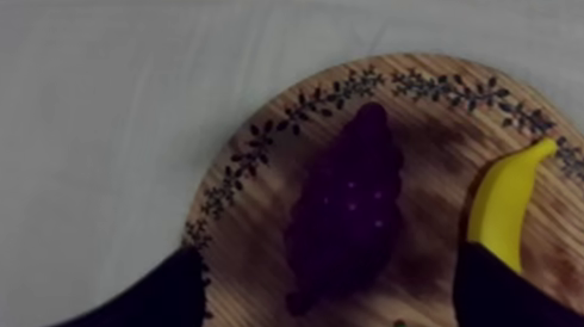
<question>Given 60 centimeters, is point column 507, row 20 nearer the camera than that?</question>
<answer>yes</answer>
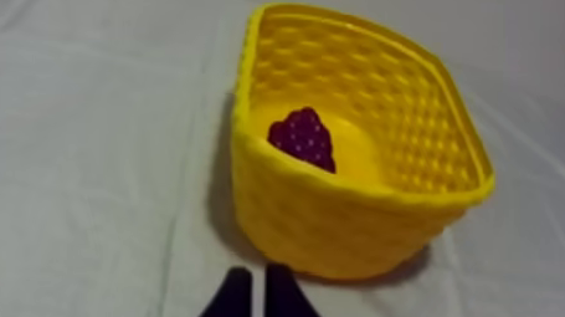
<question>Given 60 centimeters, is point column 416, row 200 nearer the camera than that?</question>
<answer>yes</answer>
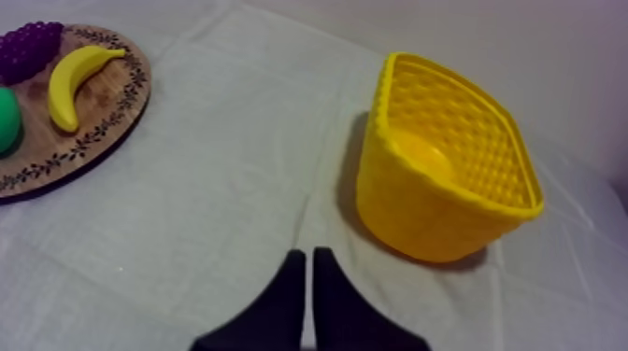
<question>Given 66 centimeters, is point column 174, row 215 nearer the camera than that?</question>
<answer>yes</answer>
